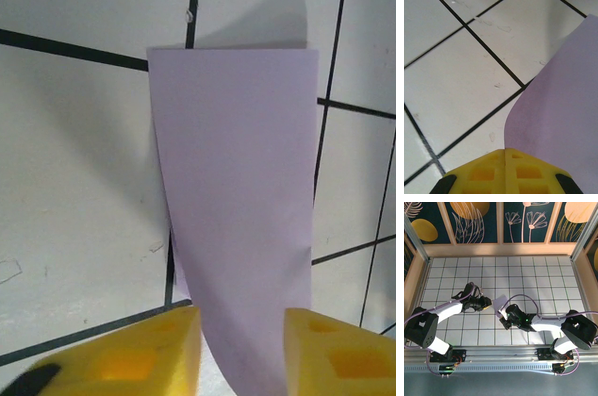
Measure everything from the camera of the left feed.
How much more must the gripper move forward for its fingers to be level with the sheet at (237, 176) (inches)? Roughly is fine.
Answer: approx. 4 inches
